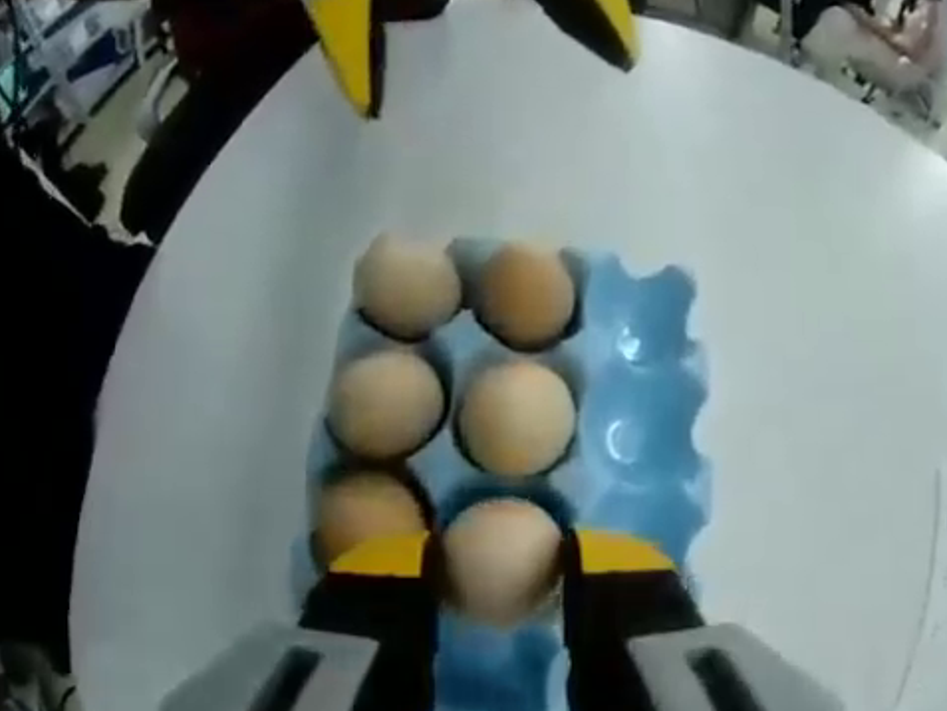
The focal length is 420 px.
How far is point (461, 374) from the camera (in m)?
0.15
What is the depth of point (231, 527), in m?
0.15
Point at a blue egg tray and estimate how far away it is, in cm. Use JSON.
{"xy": [630, 473], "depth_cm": 14.1}
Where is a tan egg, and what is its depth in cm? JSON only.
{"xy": [405, 283], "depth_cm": 15.0}
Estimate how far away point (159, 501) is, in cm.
15.3
